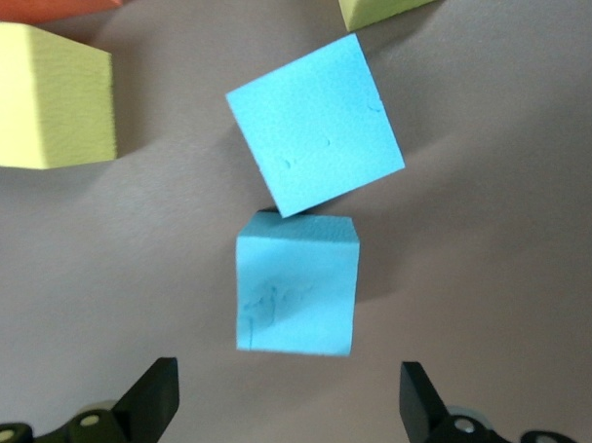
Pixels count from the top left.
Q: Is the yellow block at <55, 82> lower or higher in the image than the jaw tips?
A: In the image, the yellow block at <55, 82> appears higher than the jaw tips.
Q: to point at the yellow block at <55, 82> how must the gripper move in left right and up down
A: You point straight at the yellow block at <55, 82> after moving 109 millimeters left and 133 millimeters up.
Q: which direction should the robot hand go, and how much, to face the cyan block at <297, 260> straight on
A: Aligning the claw with the cyan block at <297, 260> in the gripper frame takes 3 millimeters right and 50 millimeters up.
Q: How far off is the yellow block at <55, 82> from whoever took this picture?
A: From the viewpoint of this photo, the yellow block at <55, 82> is 173 millimeters away.
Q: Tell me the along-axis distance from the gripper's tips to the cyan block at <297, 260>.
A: Depth-wise, along the approach, the cyan block at <297, 260> lies in front of the fingers by 22 millimeters.
